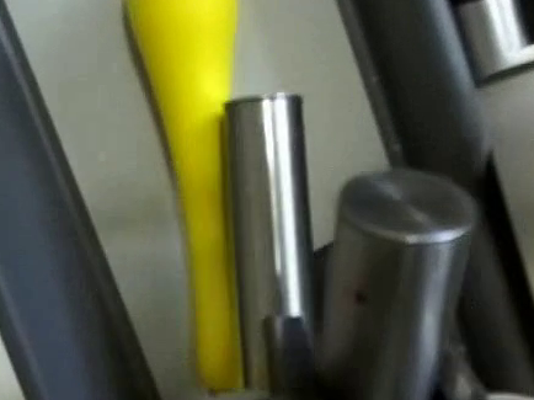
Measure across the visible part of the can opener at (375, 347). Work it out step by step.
Physical size ≈ 1.8 cm
Edges: (320, 335), (441, 361)
Size in pixels = √((441 - 320)² + (361 - 335)²) = 124 px
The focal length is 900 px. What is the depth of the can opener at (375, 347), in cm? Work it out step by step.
Distance = focal length · physical size / size in pixels = 900 · 1.8 / 124 = 13.1 cm
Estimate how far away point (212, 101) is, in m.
0.217
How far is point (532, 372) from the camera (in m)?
0.245
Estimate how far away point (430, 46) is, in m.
0.217
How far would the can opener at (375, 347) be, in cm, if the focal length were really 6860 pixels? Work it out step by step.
Distance = focal length · physical size / size in pixels = 6860 · 1.8 / 124 = 99.6 cm
